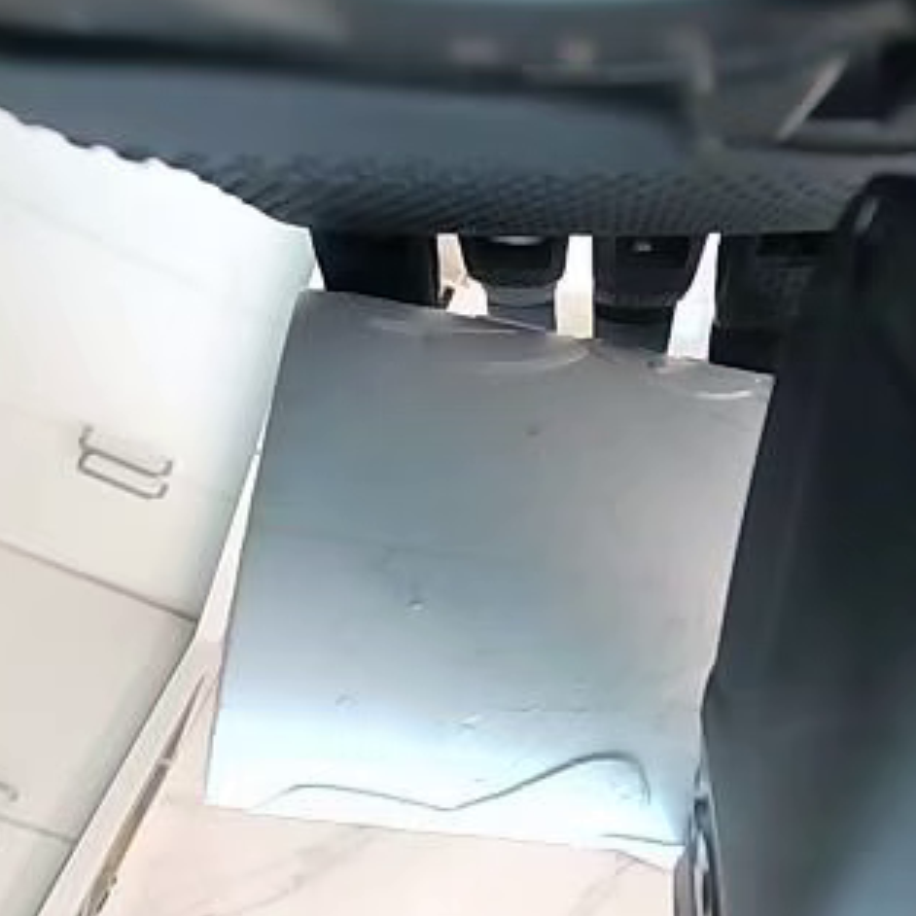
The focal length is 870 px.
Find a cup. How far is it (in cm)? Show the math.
Position in the image: (482, 581)
Opposite edges: (434, 829), (532, 334)
Size in pixels = √((532 − 434)² + (829 − 334)²) = 505 px
True size ≈ 6.2 cm
Depth = focal length × true size / size in pixels = 870 × 6.2 / 505 = 10.7 cm
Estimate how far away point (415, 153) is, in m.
0.066
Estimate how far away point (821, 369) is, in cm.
5.9
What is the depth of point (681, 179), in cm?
7.1
